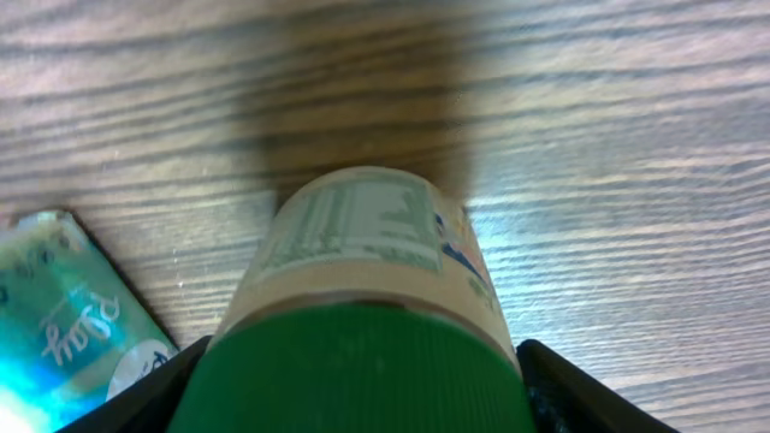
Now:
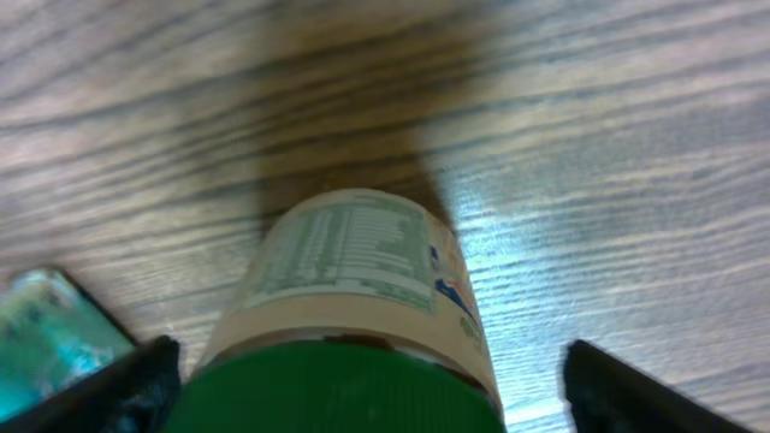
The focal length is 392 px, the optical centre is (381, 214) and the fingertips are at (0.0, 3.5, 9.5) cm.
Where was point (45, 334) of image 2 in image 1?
[53, 276]
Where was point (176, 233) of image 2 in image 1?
[202, 184]
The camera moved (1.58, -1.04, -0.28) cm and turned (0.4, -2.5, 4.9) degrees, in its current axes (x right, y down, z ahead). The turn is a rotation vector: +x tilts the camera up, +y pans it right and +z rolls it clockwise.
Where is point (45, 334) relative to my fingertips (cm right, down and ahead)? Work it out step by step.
Match in image 1: (53, 276)
Lens distortion: small
With the camera's turn undone = (53, 276) rotated by (-0.4, 2.5, -4.9) degrees = (87, 303)
Disparity in x = 87 - 45 = 42 px
Pixels from centre = 87 - 381 = -294 px
Depth = (focal length * move right - pixels from centre * move ahead) / disparity = (392 * 1.58 - (-294) * (-0.28)) / 42 = (619.36 - 82.32) / 42 = 537.04 / 42 = 12.8 cm
Right of the camera ≈ -11.1 cm
Down from the camera ≈ 4.0 cm
Offset = (right, down, depth) - fingertips = (-11.1, 4.0, 12.8) - (0.0, 3.5, 9.5) = (-11.1, 0.5, 3.3) cm
Between the fingers? no
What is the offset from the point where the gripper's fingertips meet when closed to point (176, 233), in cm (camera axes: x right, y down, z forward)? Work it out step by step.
Match in image 1: (202, 184)
Lens distortion: small
With the camera's turn undone = (202, 184) rotated by (-0.4, 2.5, -4.9) degrees = (221, 202)
Disparity in x = 221 - 176 = 45 px
Pixels from centre = 221 - 381 = -160 px
Depth = (focal length * move right - pixels from centre * move ahead) / disparity = (392 * 1.58 - (-160) * (-0.28)) / 45 = (619.36 - 44.8) / 45 = 574.56 / 45 = 12.8 cm
Right of the camera = (x - centre x) * depth / focal length = (176 - 381) * 12.8 / 392 = -6.7 cm
Down from the camera = (y - centre y) * depth / focal length = (233 - 214) * 12.8 / 392 = 0.6 cm
Offset = (right, down, depth) - fingertips = (-6.7, 0.6, 12.8) - (0.0, 3.5, 9.5) = (-6.7, -2.9, 3.3) cm
Between the fingers? no
